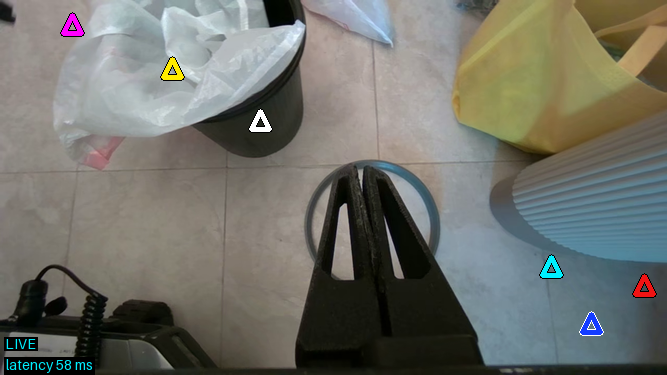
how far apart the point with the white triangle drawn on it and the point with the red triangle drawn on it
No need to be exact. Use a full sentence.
The straight-line distance between the point with the white triangle drawn on it and the point with the red triangle drawn on it is 74 cm.
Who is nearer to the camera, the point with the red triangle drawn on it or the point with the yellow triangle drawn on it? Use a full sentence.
Of the point with the red triangle drawn on it and the point with the yellow triangle drawn on it, the camera is closer to the point with the yellow triangle drawn on it.
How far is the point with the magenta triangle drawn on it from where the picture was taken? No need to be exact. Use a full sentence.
The camera is separated from the point with the magenta triangle drawn on it by 70 cm.
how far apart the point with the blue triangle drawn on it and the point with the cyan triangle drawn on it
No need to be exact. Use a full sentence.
The Euclidean distance from the point with the blue triangle drawn on it to the point with the cyan triangle drawn on it measures 12 cm.
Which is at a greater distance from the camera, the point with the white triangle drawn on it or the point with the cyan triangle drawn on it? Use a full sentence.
Between the point with the white triangle drawn on it and the point with the cyan triangle drawn on it, the greater distance from the camera belongs to the point with the cyan triangle drawn on it.
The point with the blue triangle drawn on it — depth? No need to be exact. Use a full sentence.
In camera coordinates, the point with the blue triangle drawn on it has a depth of 60 cm.
